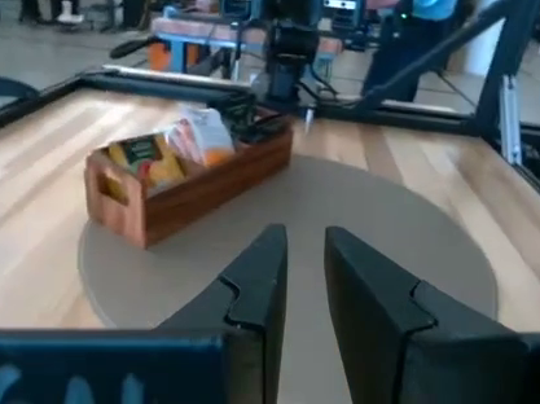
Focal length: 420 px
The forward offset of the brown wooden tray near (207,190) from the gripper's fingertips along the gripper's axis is 29.9 cm.
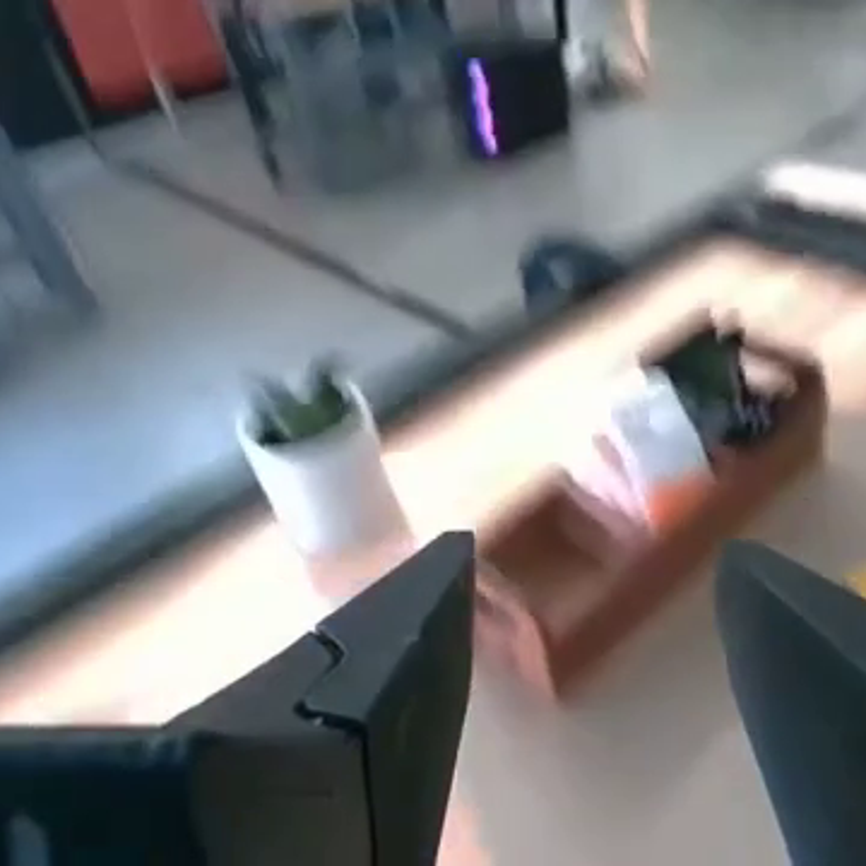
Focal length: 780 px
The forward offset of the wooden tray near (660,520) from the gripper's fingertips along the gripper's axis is 27.3 cm.
